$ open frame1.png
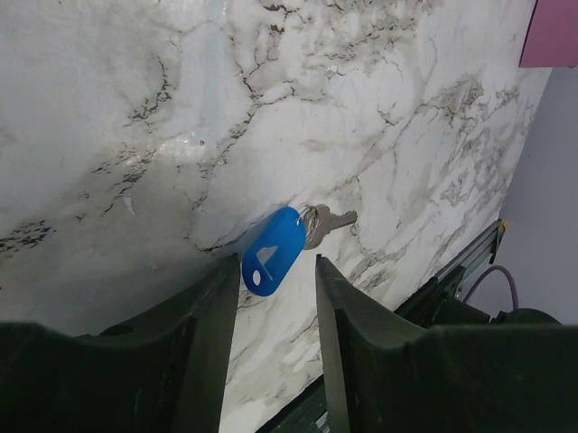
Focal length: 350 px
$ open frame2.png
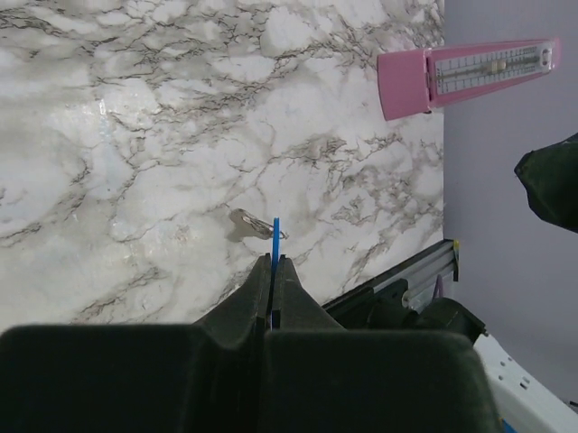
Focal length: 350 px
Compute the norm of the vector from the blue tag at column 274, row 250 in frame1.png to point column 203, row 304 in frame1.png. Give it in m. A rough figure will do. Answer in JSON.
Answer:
{"answer_m": 0.06}
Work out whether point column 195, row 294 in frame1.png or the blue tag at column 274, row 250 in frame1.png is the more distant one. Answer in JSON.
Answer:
{"answer": "blue tag at column 274, row 250 in frame1.png"}
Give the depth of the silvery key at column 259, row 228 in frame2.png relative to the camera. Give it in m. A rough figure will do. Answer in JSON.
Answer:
{"answer_m": 0.38}
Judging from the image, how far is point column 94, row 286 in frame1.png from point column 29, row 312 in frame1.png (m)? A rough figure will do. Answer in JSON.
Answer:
{"answer_m": 0.02}
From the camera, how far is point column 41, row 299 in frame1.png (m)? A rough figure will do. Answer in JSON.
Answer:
{"answer_m": 0.10}
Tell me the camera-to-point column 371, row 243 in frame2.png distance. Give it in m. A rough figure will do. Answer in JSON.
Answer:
{"answer_m": 0.54}
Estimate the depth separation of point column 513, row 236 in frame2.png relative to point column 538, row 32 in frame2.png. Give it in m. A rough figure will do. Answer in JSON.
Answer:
{"answer_m": 0.09}
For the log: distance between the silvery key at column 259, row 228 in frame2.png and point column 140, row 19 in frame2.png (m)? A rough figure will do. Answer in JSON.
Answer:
{"answer_m": 0.22}
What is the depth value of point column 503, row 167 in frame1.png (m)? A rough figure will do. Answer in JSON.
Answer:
{"answer_m": 0.50}
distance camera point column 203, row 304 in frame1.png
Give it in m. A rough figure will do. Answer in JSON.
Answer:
{"answer_m": 0.09}
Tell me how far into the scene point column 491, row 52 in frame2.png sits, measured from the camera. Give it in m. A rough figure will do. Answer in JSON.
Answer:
{"answer_m": 0.42}
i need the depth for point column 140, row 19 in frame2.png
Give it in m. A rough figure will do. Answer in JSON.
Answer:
{"answer_m": 0.28}
